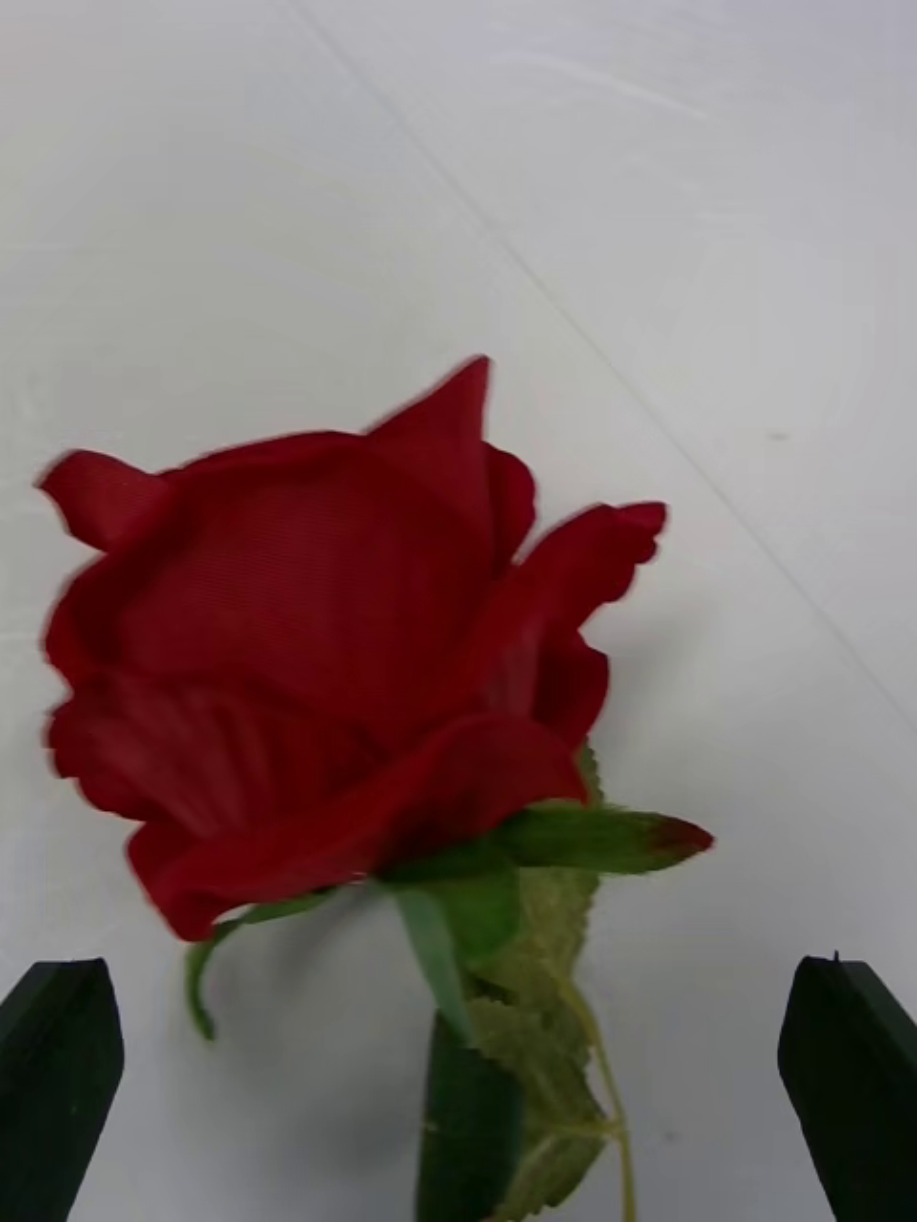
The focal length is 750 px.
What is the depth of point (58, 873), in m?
0.130
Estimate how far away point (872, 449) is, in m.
0.175
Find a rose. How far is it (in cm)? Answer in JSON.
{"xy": [281, 669], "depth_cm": 8.4}
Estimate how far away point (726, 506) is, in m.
0.166
